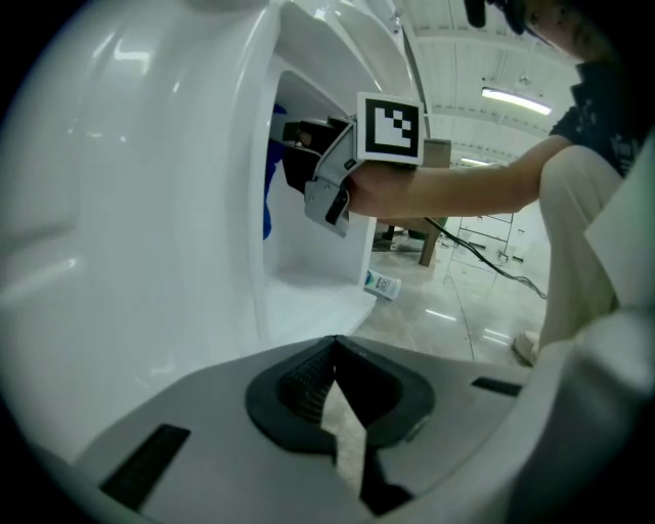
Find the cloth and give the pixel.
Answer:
[267, 222]

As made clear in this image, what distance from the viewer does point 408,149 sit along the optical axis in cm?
11.2

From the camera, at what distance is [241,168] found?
0.284 feet

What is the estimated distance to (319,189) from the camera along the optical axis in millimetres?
157

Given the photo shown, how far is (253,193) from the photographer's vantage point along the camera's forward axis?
0.335 ft

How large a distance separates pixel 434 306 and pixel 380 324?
0.760 feet

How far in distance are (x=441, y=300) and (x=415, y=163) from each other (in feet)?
1.69

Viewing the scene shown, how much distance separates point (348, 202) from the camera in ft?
0.55

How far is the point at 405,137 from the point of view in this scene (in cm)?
10.7

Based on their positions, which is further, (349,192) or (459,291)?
(459,291)

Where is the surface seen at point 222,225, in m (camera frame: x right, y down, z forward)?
(-0.067, -0.022, 0.085)

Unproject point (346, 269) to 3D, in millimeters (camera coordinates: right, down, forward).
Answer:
(39, 21, 347)

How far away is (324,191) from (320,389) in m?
0.17

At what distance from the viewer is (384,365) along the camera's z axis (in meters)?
0.06

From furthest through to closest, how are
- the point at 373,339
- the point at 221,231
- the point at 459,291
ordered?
the point at 459,291
the point at 373,339
the point at 221,231

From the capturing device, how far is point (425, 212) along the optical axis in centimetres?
15.1

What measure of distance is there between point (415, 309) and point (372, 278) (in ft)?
0.51

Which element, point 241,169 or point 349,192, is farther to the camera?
point 349,192
